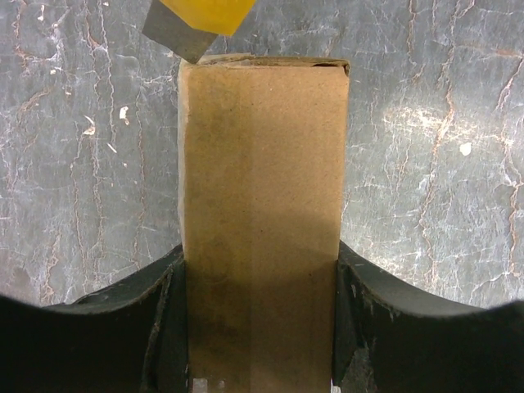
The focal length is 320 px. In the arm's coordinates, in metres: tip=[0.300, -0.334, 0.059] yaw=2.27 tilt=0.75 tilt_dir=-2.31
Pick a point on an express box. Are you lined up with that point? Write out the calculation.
Express box: at (262, 188)
Spot straight below the gripper: (261, 239)
Gap right in the image: about 0.007 m
Gap up in the image: about 0.028 m
Image right, in the arm's axes = (cos(yaw), sin(yaw)) = (cos(2.27), sin(2.27)) = (-0.644, 0.765)
Image up, in the arm's axes = (-sin(yaw), cos(yaw)) = (-0.765, -0.644)
Move = gap right * image right + gap up * image up = 0.007 * (-0.644, 0.765) + 0.028 * (-0.765, -0.644) = (-0.026, -0.013) m
New position = tip + move = (0.300, -0.334) + (-0.026, -0.013) = (0.274, -0.347) m
Length of the move = sqrt((-0.026)^2 + (-0.013)^2) = 0.029 m
Lined up (within 0.02 m)? 0.029 >= 0.02, so no
